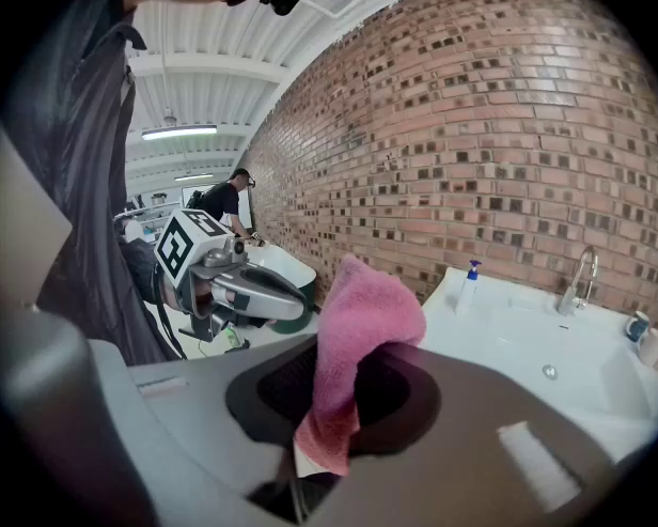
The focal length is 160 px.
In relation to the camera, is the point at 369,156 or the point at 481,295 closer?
the point at 481,295

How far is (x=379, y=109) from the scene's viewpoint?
0.642 m

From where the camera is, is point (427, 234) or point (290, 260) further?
point (290, 260)

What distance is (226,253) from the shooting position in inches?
7.37

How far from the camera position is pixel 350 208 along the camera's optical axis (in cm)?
101.6

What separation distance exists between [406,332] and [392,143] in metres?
0.922

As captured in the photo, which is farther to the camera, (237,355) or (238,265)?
(238,265)

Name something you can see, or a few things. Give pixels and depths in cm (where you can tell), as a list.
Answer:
- person (223, 205)
- cloth (358, 329): 7.5 cm
- soap dispenser (467, 285): 38.1 cm

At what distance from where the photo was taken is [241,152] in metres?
3.337

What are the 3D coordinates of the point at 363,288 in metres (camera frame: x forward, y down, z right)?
(0.086, 0.013, 0.019)

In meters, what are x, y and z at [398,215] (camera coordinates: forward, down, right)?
(0.765, -0.247, 0.361)

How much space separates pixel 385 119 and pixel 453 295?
3.012 ft

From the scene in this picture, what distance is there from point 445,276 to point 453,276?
33 millimetres

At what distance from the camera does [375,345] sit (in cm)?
7.3

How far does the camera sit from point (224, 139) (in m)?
3.081

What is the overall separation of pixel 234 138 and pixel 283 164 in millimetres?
3217

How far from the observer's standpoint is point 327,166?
42.56 inches

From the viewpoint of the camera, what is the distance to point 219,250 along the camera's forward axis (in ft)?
0.597
